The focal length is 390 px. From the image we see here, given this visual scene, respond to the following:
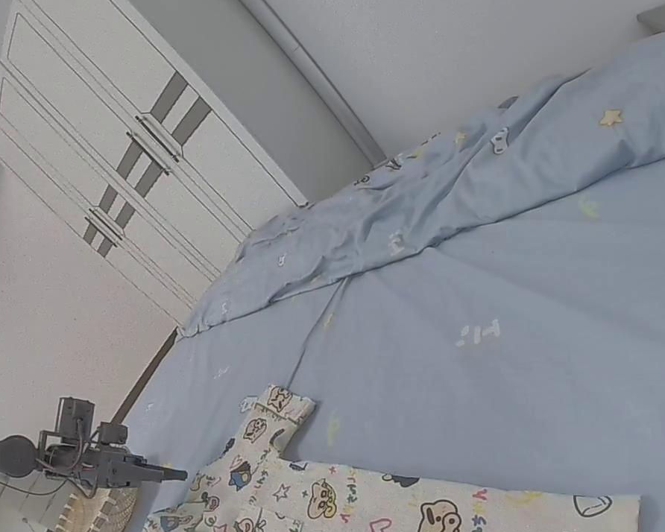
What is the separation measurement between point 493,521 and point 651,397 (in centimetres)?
14.9

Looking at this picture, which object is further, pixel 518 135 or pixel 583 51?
pixel 583 51

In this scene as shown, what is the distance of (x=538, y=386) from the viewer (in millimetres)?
287

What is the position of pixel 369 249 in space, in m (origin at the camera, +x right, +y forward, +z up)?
(0.065, 0.696, 0.030)

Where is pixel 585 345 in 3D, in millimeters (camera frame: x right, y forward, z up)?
(217, 284, -60)

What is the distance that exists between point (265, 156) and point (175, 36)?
1.718 ft

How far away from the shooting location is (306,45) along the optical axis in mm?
1566

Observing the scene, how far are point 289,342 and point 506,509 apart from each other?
51.6 cm

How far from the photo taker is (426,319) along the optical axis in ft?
1.540

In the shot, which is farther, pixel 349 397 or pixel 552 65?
pixel 552 65

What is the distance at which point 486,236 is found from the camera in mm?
524

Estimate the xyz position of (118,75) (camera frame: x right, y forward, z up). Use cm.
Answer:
(-80.3, 134.6, 74.3)

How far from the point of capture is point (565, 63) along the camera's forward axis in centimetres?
120.0

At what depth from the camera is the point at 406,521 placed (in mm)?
264

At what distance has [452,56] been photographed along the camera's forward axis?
4.499 ft

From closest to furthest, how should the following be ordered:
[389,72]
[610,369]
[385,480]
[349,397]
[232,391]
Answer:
1. [610,369]
2. [385,480]
3. [349,397]
4. [232,391]
5. [389,72]

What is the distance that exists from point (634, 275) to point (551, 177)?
0.223 m

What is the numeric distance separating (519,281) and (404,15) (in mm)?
1341

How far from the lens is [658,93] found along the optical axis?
0.400m

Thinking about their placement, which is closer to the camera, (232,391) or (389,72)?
(232,391)

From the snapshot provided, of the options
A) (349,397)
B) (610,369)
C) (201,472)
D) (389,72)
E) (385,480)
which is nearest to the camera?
(610,369)

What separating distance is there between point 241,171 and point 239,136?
145mm

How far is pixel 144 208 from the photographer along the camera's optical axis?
71.56 inches
